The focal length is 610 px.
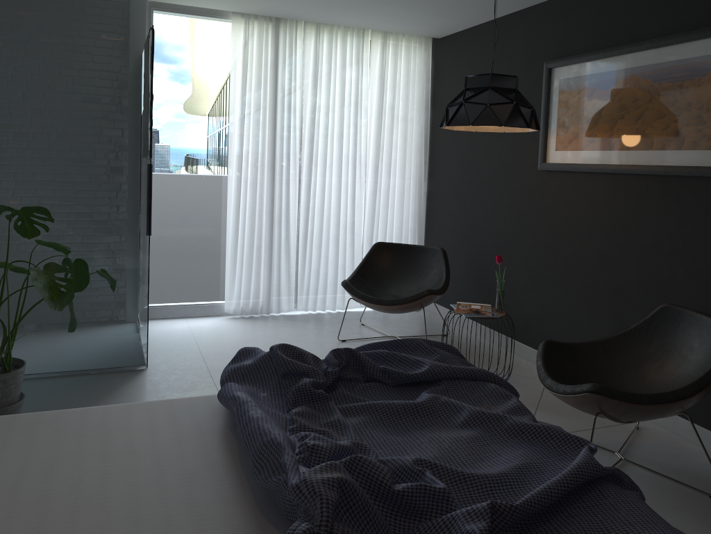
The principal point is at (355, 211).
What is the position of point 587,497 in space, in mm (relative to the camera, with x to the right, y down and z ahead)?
(580, 712, 1533)

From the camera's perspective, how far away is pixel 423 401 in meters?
1.96

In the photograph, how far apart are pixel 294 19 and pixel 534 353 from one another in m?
3.18

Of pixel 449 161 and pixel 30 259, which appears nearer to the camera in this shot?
pixel 30 259

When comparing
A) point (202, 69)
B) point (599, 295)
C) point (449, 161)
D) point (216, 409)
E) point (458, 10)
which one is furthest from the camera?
point (449, 161)

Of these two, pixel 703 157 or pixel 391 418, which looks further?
pixel 703 157

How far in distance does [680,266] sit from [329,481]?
8.52 feet

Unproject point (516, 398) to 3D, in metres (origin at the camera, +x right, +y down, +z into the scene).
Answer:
(0.54, 0.62, 2.03)

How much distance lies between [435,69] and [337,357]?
12.8 feet

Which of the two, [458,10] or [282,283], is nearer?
[458,10]

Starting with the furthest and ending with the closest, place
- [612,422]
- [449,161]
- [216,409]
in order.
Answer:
[449,161]
[612,422]
[216,409]

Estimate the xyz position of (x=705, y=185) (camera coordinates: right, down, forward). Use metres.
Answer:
(1.73, -0.13, 3.04)

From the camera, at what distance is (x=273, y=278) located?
527 centimetres

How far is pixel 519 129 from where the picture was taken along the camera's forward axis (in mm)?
3910

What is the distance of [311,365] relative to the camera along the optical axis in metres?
2.13

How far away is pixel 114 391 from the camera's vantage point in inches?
135

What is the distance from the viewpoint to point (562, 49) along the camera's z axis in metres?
4.01

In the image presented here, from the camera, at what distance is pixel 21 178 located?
3477mm

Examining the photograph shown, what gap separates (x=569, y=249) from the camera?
12.9ft

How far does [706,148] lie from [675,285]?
0.72 metres

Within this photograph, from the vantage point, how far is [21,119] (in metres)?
3.45

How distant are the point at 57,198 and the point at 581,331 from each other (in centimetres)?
325

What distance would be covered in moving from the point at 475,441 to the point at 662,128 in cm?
225
